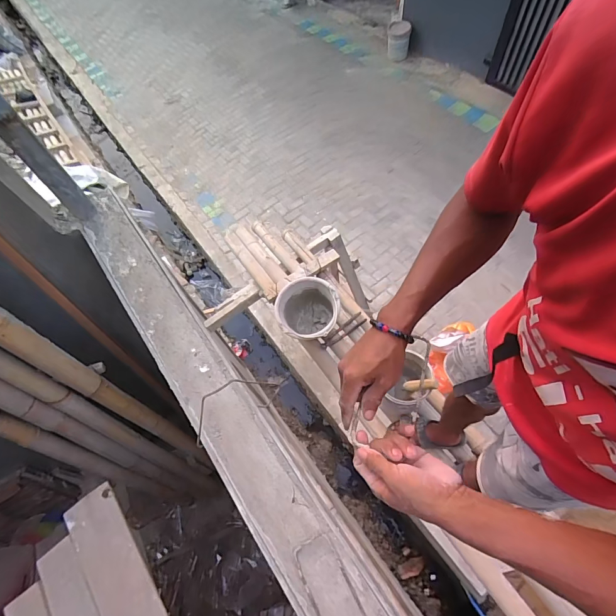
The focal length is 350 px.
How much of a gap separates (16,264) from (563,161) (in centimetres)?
132.9

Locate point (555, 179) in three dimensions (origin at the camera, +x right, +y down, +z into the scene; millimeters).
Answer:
(166, -86, 237)

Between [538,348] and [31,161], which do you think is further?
[31,161]

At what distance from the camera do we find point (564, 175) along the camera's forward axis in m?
0.23

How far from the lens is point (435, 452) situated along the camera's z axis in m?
1.15

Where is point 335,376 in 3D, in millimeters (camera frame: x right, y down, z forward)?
(104, 263, 1349)

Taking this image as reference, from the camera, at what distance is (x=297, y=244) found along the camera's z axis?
63.69 inches

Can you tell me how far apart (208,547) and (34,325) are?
1.65 meters

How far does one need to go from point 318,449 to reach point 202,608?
3.868ft

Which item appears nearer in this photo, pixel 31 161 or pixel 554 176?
pixel 554 176

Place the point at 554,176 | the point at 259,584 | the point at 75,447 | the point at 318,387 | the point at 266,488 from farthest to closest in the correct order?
the point at 318,387
the point at 259,584
the point at 75,447
the point at 266,488
the point at 554,176

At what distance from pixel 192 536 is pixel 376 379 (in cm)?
218.9

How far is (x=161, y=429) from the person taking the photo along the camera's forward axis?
5.001ft

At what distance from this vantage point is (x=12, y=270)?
1058mm

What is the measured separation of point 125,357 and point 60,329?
250 mm

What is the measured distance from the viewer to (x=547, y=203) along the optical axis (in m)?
0.24

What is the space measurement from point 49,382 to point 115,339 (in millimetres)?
255

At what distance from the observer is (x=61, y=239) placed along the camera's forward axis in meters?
1.10

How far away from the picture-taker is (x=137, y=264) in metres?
1.05

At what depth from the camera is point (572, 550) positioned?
0.33m

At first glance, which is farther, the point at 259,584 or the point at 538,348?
the point at 259,584

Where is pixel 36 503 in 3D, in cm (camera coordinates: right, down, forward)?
(-149.1, 107.3, 194.3)

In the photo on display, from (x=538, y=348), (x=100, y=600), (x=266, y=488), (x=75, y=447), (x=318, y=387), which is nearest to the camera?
(x=538, y=348)
